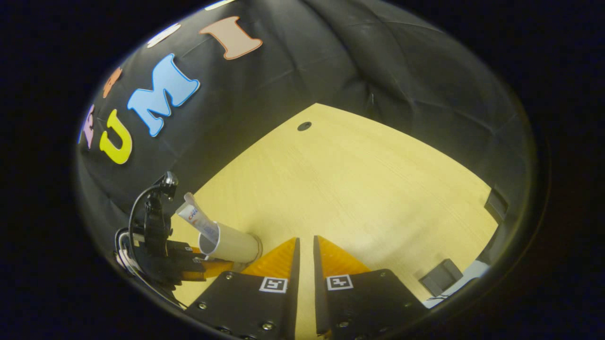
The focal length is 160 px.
<question>What depth does the camera see point (x=344, y=236) at?</question>
<answer>22.9 cm.</answer>
<question>distance from camera to the wooden tabletop at (x=368, y=189)?</question>
<answer>25.7 cm.</answer>
<question>Is point (x=377, y=180) or point (x=394, y=233) the nearer one?</question>
<answer>Point (x=394, y=233).</answer>
